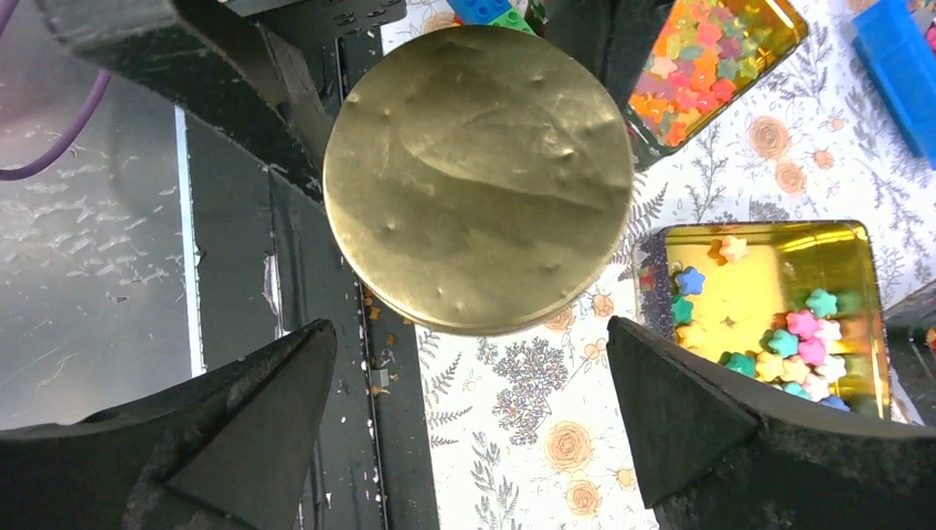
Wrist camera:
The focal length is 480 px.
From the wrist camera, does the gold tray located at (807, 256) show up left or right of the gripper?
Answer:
right
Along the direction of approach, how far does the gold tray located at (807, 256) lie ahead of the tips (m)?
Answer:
0.191
